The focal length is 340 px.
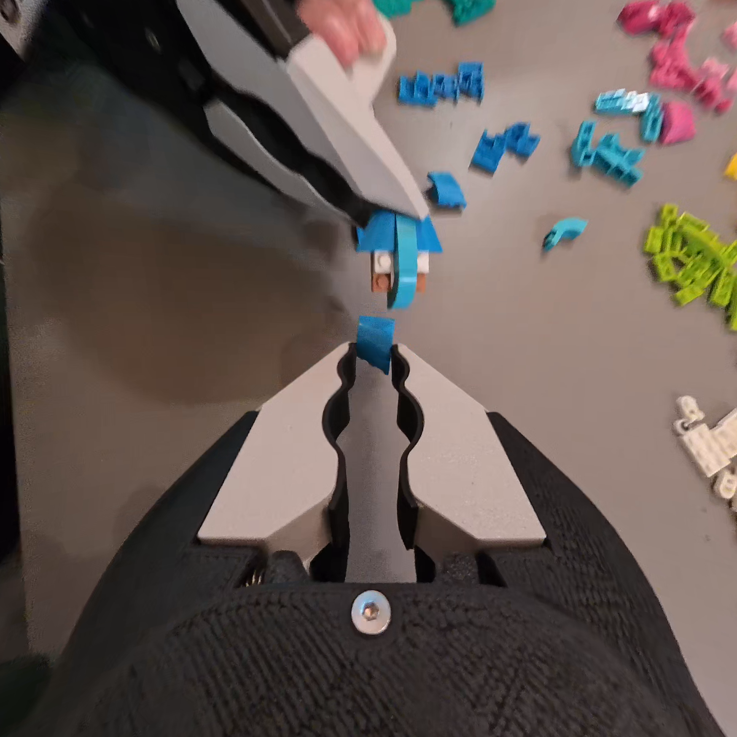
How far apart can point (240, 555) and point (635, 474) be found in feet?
0.671

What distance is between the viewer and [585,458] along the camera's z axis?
0.585 feet

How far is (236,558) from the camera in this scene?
0.061 metres

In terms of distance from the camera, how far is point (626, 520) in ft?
0.567

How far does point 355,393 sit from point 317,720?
5.61 inches

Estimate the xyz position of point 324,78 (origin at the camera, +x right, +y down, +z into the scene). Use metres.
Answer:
(-0.013, -0.090, 0.108)

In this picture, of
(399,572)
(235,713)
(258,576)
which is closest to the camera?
(235,713)

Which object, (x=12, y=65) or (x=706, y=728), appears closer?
(x=706, y=728)

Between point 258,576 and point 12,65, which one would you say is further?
point 12,65

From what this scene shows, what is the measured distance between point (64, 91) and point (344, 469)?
28.0 centimetres

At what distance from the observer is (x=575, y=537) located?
6.2 cm

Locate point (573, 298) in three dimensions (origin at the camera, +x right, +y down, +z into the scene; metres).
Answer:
(0.120, -0.041, 0.196)

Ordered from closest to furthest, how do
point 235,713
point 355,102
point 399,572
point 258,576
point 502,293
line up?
point 235,713
point 258,576
point 355,102
point 399,572
point 502,293

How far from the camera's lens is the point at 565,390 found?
185 millimetres

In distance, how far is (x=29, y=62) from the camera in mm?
206

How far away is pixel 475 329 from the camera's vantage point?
19.0 centimetres

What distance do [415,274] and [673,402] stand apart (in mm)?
170

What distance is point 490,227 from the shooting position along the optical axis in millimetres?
203

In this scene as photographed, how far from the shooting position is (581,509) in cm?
6.7

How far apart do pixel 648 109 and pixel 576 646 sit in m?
0.308

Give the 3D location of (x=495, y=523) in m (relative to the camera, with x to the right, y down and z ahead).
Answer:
(0.025, 0.030, 0.065)

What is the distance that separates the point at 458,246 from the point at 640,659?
7.48 inches

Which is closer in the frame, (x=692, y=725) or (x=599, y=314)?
(x=692, y=725)
